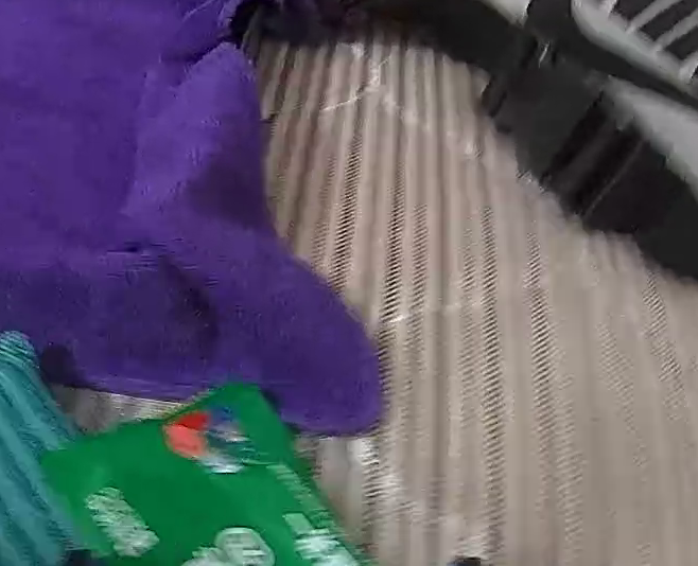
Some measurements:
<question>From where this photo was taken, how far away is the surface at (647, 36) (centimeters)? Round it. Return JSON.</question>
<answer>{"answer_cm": 21}</answer>
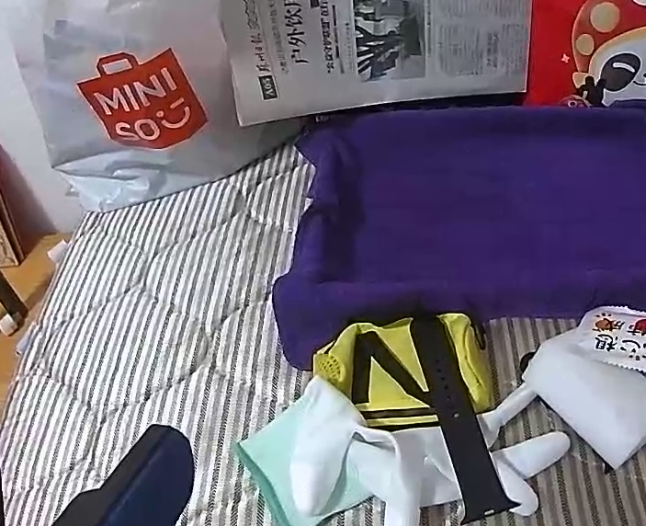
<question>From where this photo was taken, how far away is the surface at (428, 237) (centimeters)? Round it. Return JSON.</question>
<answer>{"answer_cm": 43}</answer>
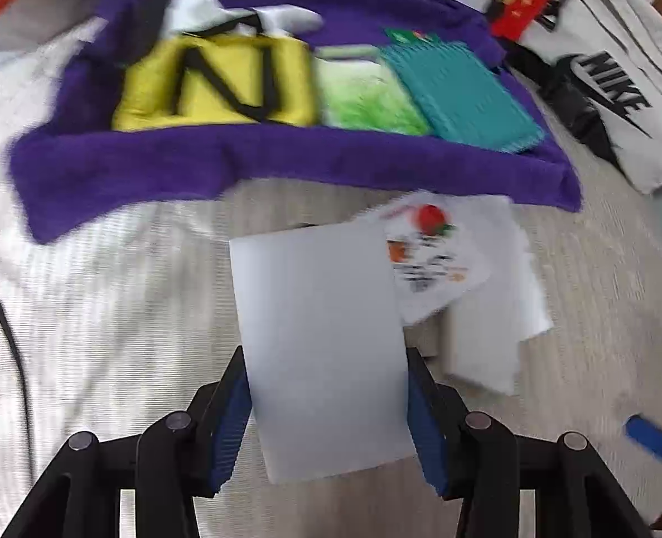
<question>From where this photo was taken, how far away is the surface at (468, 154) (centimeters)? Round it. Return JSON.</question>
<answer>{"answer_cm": 17}</answer>
